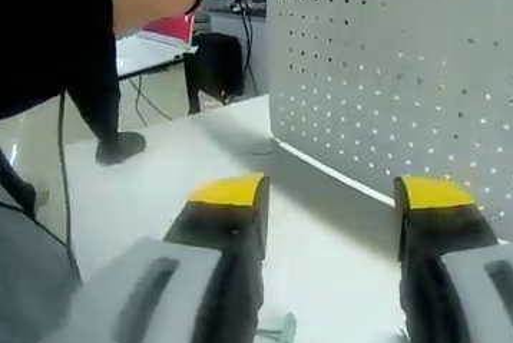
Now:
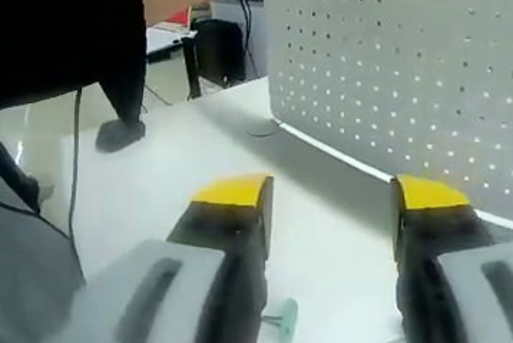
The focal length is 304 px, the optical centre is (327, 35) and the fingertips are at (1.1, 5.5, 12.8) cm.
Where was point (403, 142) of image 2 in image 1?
[401, 165]
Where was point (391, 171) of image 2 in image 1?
[392, 181]
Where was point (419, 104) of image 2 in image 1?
[417, 128]
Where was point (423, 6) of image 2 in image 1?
[423, 32]
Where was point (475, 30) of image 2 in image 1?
[473, 58]
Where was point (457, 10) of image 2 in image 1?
[455, 36]
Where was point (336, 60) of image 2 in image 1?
[336, 82]
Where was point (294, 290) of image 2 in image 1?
[293, 306]
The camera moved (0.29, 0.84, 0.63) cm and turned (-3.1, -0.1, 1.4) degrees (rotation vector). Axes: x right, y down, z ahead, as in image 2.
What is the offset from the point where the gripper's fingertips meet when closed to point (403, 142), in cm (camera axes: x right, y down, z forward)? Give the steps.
Same point in image 1: (401, 165)
Lens distortion: too large to triangulate
Estimated depth: about 33.6 cm
Right of the camera: about 9.0 cm
Down from the camera: about 12.7 cm
Offset = (right, down, depth) - fingertips = (9.0, 12.7, 33.6) - (1.1, 5.5, 12.8) = (7.9, 7.2, 20.8) cm
Between the fingers? no
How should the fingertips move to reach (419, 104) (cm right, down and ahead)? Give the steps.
Same point in image 1: (417, 128)
Lens distortion: small
Without the rotation = (417, 128) rotated by (3.1, 0.1, -1.4) degrees = (418, 108)
Shift in y = 108 - 104 = 4 px, too small to triangulate
Estimated depth: about 31.4 cm
Right of the camera: about 10.0 cm
Down from the camera: about 7.5 cm
Offset = (right, down, depth) - fingertips = (10.0, 7.5, 31.4) - (1.1, 5.5, 12.8) = (8.9, 2.0, 18.6) cm
Between the fingers? no
